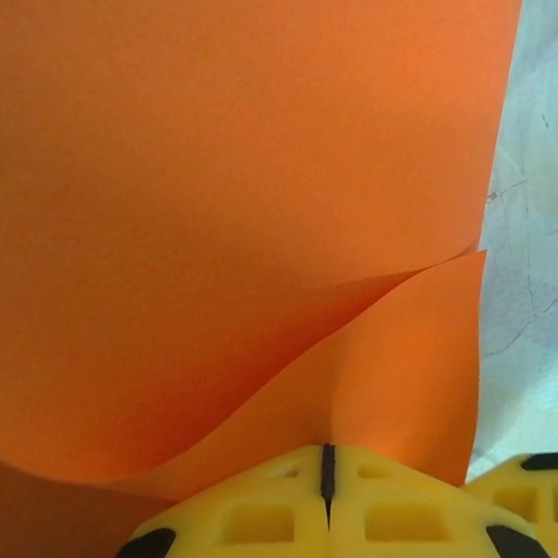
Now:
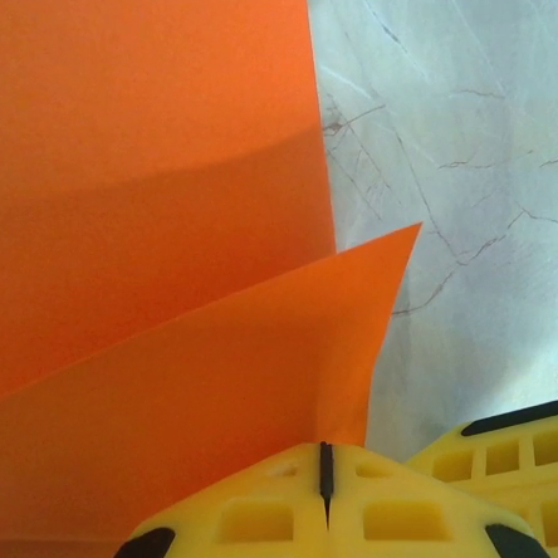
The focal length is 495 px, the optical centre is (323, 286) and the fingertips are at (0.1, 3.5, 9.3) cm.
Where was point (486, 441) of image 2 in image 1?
[552, 481]
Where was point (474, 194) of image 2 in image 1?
out of view
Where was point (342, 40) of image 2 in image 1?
[515, 125]
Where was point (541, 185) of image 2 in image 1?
out of view
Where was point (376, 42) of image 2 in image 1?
[535, 127]
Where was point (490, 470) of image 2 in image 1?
out of view
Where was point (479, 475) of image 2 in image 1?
[547, 520]
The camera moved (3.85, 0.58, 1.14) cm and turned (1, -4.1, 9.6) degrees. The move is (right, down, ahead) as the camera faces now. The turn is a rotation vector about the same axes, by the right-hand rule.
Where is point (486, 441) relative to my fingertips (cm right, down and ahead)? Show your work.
Same point in image 1: (552, 481)
Lens distortion: small
Corrected for the turn = (552, 481) rotated by (-1, 4.1, -9.6) degrees = (630, 453)
Disparity in x = 630 - 486 = 144 px
Pixels from centre = 630 - 323 = 307 px
Depth = (focal length · move right - pixels from centre · move ahead) / disparity = (495 · 3.85 - 307 · 1.14) / 144 = (1905.75 - 349.98) / 144 = 1555.77 / 144 = 10.8 cm
Right of the camera = (x - centre x) · depth / focal length = (486 - 323) · 10.8 / 495 = 3.6 cm
Down from the camera = (y - centre y) · depth / focal length = (441 - 286) · 10.8 / 495 = 3.4 cm
Offset = (right, down, depth) - fingertips = (3.6, 3.4, 10.8) - (0.1, 3.5, 9.3) = (3.5, -0.1, 1.5) cm
Between the fingers? maybe
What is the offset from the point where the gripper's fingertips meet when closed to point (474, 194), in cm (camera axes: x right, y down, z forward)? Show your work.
Same point in image 1: out of view, so can't triangulate
Estimated depth ≈ 13.0 cm
Right of the camera = (x - centre x) · depth / focal length = (474 - 323) · 13.0 / 495 = 4.0 cm
Down from the camera = (y - centre y) · depth / focal length = (194 - 286) · 13.0 / 495 = -2.4 cm
Offset = (right, down, depth) - fingertips = (4.0, -2.4, 13.0) - (0.1, 3.5, 9.3) = (3.9, -5.9, 3.7) cm
Between the fingers? no
